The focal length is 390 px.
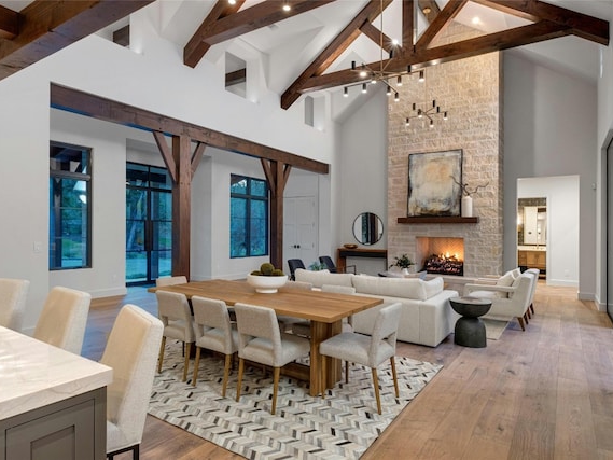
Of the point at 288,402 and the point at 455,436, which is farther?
the point at 288,402

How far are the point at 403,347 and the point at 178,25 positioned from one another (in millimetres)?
5356

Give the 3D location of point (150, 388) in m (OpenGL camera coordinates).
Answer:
(-0.63, -0.64, -1.56)

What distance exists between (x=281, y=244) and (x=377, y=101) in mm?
4310

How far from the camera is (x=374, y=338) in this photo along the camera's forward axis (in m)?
2.74

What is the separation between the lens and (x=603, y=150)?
6128 mm

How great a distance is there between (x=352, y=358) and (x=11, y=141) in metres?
4.25

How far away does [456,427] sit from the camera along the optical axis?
8.46ft

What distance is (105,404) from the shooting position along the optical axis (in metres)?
1.23

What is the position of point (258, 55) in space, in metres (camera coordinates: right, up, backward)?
(-0.94, 3.38, -7.48)

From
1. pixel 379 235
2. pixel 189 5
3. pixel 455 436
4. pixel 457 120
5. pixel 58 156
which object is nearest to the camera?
pixel 455 436

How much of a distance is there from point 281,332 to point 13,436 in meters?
2.55

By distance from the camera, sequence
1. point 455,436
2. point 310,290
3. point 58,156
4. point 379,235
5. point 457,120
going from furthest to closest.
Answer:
point 379,235
point 457,120
point 58,156
point 310,290
point 455,436

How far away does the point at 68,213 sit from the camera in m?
6.81

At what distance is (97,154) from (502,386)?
7.07 meters

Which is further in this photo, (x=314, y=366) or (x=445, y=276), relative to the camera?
(x=445, y=276)

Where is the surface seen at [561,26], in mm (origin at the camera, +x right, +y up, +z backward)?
(3659, 2918, -5548)

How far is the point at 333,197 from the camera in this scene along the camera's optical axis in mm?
9806

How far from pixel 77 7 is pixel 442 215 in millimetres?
7425

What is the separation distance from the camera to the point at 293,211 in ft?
35.2

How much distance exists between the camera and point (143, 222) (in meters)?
8.90

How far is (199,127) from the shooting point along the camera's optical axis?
6318 millimetres
